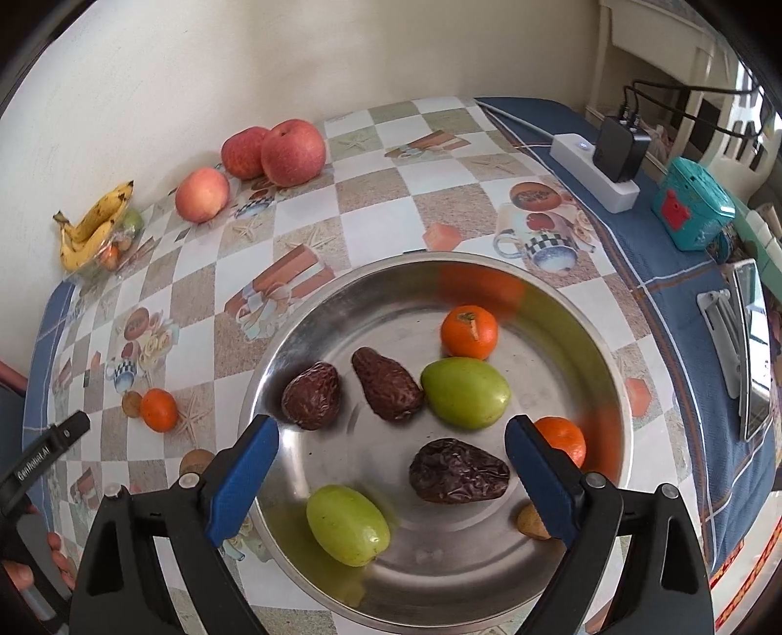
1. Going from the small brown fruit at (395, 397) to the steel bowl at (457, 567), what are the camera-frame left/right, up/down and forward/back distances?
Right: 1.5 in / down: 4.2 in / back: 0.9 in.
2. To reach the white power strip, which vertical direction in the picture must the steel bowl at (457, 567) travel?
Up.
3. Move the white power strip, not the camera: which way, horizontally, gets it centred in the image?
Left.
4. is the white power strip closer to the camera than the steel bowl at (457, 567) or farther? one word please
Farther.
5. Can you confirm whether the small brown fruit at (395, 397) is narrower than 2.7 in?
Yes.
